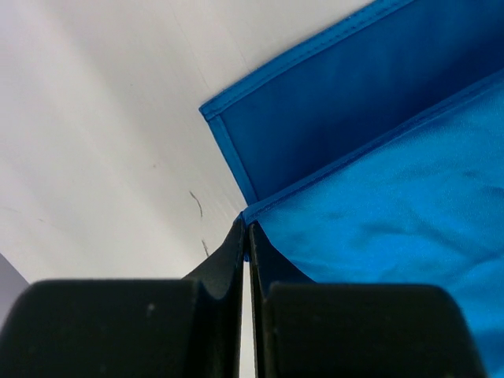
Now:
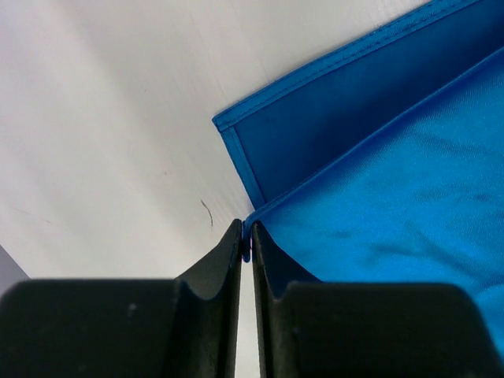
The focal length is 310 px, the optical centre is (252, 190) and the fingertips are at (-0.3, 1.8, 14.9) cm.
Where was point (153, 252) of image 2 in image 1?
[145, 248]
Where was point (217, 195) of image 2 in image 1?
[206, 185]
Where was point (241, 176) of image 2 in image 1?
[229, 165]
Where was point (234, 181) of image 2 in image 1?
[222, 171]
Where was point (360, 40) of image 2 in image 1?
[336, 25]
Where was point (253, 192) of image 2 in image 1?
[241, 180]
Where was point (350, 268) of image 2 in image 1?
[344, 249]
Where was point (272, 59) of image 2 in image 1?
[252, 48]
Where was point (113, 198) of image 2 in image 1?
[105, 194]
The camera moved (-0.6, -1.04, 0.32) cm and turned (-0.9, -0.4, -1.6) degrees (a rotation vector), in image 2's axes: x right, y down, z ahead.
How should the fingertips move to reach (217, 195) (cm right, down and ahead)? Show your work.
In image 1: (206, 185)
Lens distortion: small
With the camera's turn undone = (206, 185) rotated by (0.9, 0.4, 1.6) degrees = (208, 179)
Parallax in y = 179 - 195 = -16 px
Pixels from centre = 179 - 190 = -11 px
Depth = (focal length * move down - pixels from centre * move ahead) / parallax = (310 * (-1.04) - (-11) * 0.32) / (-16) = (-322.4 - (-3.52)) / (-16) = -318.88 / (-16) = 19.9 cm
Right of the camera = (x - centre x) * depth / focal length = (217 - 252) * 19.9 / 310 = -2.2 cm
Down from the camera = (y - centre y) * depth / focal length = (195 - 190) * 19.9 / 310 = 0.3 cm
From the fingertips = (right, down, depth) - fingertips = (-2.2, 0.3, 19.9) - (-0.3, 1.8, 14.9) = (-1.9, -1.5, 5.0) cm
Is that point where the fingertips would close? no
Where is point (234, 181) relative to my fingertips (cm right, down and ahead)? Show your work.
In image 1: (222, 171)
Lens distortion: small
With the camera's turn undone = (222, 171) rotated by (0.9, 0.4, 1.6) degrees = (225, 165)
Parallax in y = 165 - 181 = -16 px
Pixels from centre = 165 - 190 = -25 px
Depth = (focal length * move down - pixels from centre * move ahead) / parallax = (310 * (-1.04) - (-25) * 0.32) / (-16) = (-322.4 - (-8)) / (-16) = -314.4 / (-16) = 19.6 cm
Right of the camera = (x - centre x) * depth / focal length = (234 - 252) * 19.6 / 310 = -1.1 cm
Down from the camera = (y - centre y) * depth / focal length = (181 - 190) * 19.6 / 310 = -0.6 cm
From the fingertips = (right, down, depth) - fingertips = (-1.1, -0.6, 19.6) - (-0.3, 1.8, 14.9) = (-0.8, -2.4, 4.7) cm
Is that point where the fingertips would close? no
